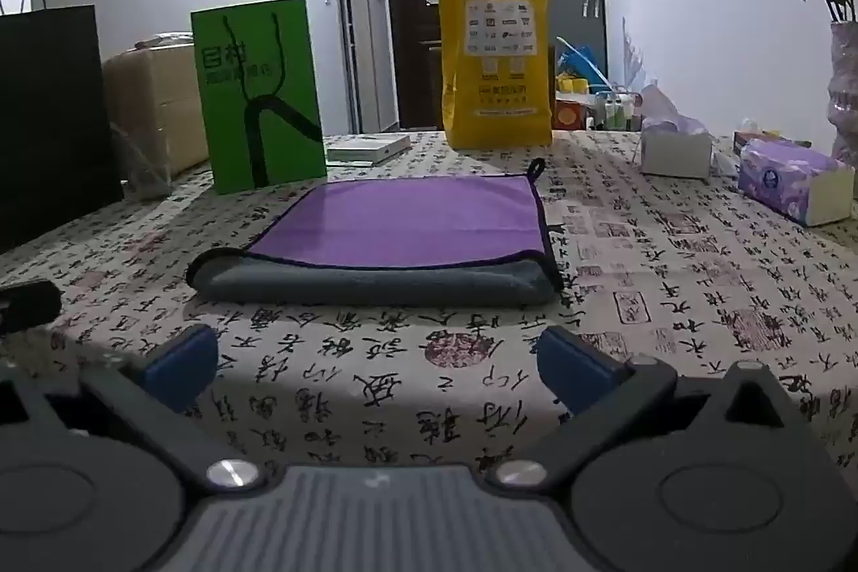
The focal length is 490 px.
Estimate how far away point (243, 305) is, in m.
0.369
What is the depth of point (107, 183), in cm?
68.0
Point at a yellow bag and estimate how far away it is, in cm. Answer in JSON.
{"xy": [493, 6], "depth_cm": 69.7}
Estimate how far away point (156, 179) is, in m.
0.698
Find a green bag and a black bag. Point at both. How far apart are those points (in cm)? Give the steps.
Green bag: pixel (251, 51), depth ~ 64.0 cm
Black bag: pixel (20, 81), depth ~ 52.1 cm
Difference in the image plane ~ 31.7 cm
Depth difference = 64.0 - 52.1 = 11.9 cm
Distance = sqrt(difference in the image plane**2 + depth difference**2) = sqrt(31.7**2 + 11.9**2) = 33.9 cm
